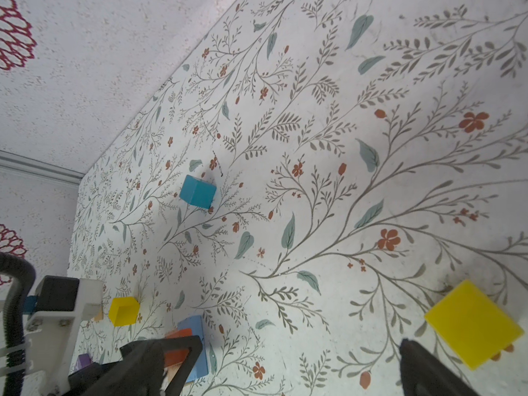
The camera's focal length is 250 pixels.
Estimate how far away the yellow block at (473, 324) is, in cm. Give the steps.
Real span ≈ 3.0 cm
Opposite edges: (449, 347), (496, 304)
Span in the image = √((496 − 449)² + (347 − 304)²) = 64 px
Distance = focal length × real span / span in the image = 250 × 3.0 / 64 = 11.7 cm
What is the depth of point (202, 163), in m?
0.349
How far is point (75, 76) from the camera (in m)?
0.499
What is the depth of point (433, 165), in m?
0.172
